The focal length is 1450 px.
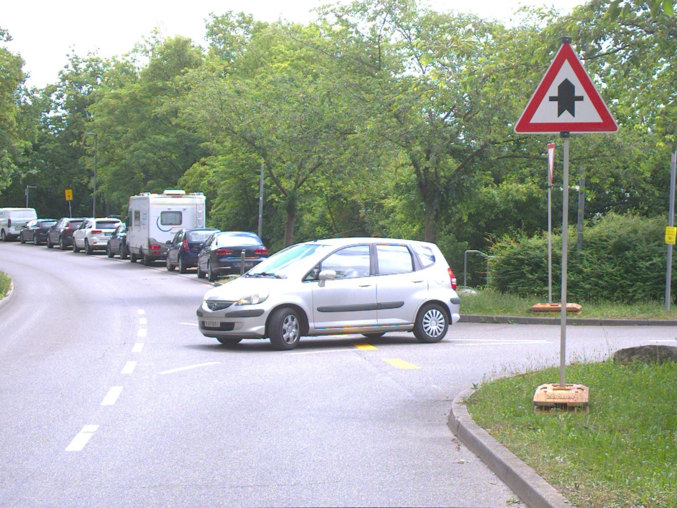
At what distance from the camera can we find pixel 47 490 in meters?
8.88

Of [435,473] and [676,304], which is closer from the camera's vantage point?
[435,473]

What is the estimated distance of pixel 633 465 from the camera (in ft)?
28.5

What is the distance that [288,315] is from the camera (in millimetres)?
19466

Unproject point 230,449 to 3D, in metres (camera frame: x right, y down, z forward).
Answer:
(-0.78, 1.40, 10.50)

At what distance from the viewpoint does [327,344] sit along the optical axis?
2092cm

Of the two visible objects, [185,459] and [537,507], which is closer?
[537,507]

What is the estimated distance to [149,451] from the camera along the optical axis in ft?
34.1

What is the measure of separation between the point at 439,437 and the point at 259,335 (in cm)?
871

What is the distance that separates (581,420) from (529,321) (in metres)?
14.5

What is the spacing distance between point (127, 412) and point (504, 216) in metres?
24.3

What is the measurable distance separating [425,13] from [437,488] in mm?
18973

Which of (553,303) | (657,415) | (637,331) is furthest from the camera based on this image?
(553,303)

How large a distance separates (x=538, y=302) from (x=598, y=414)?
52.2 feet

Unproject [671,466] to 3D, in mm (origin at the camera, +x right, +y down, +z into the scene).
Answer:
(2096, 1327, 9100)

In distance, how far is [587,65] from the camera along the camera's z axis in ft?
38.0

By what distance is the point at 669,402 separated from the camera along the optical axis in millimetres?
12024

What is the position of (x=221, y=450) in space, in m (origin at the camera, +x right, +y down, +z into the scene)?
(-0.85, 1.40, 10.45)

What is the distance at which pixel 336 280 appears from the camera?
19.9 metres

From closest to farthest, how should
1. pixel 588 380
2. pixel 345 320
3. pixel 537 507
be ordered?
1. pixel 537 507
2. pixel 588 380
3. pixel 345 320

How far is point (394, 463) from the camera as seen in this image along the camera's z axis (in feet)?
31.9

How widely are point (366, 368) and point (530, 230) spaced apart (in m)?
21.7

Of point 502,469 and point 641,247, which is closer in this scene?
point 502,469
